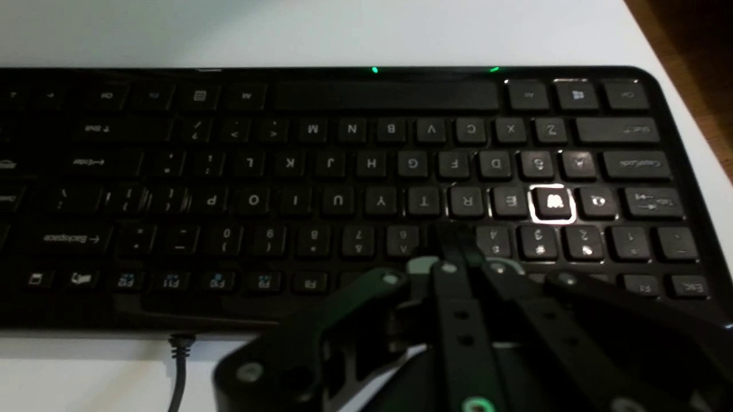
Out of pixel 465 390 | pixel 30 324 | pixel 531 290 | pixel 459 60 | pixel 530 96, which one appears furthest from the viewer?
pixel 459 60

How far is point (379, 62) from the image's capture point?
23.8cm

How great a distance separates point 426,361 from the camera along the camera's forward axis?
0.090 metres

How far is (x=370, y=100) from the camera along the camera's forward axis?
0.689 ft

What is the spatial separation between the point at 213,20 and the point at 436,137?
0.515ft

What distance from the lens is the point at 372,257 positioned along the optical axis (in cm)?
17.6

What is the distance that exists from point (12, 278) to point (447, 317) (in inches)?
7.30

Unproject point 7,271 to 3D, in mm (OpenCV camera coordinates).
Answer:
(-153, 27, 177)

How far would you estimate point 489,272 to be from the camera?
12.5 cm

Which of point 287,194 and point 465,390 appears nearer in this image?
point 465,390

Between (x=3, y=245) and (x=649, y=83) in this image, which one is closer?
(x=3, y=245)

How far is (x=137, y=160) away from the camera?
0.198 metres

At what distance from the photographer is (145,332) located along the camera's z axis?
0.562ft

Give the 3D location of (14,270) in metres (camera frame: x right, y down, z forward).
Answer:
(-0.150, 0.027, 0.178)

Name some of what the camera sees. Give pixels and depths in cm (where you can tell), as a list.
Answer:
- thin black cable (179, 363)
- small green light (374, 69): 22.3 cm

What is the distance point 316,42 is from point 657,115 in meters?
0.183

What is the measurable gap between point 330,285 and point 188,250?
0.204ft

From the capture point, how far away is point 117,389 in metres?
0.180
